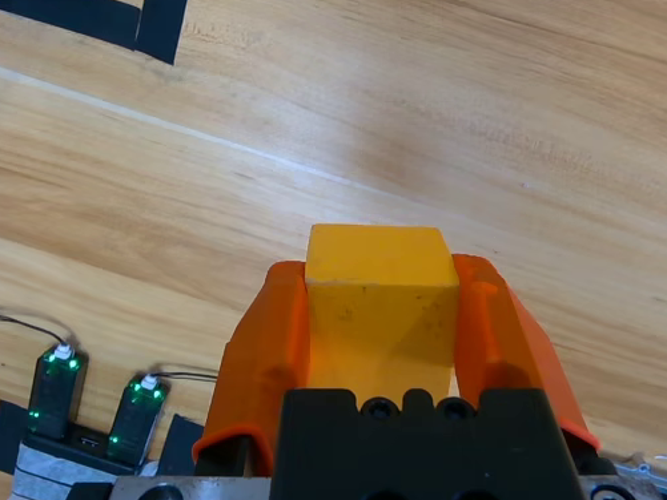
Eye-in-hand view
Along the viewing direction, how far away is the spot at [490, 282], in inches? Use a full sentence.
The z-distance from the camera to the spot at [490, 282] is 4.9 in.

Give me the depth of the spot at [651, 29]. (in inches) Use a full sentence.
The estimated depth of the spot at [651, 29] from the camera is 9.2 in.

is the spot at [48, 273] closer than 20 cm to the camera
no

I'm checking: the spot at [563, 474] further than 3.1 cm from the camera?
yes

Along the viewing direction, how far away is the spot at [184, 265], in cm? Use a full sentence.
The spot at [184, 265] sits 29.4 cm from the camera.

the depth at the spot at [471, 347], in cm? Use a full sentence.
The depth of the spot at [471, 347] is 11.6 cm.

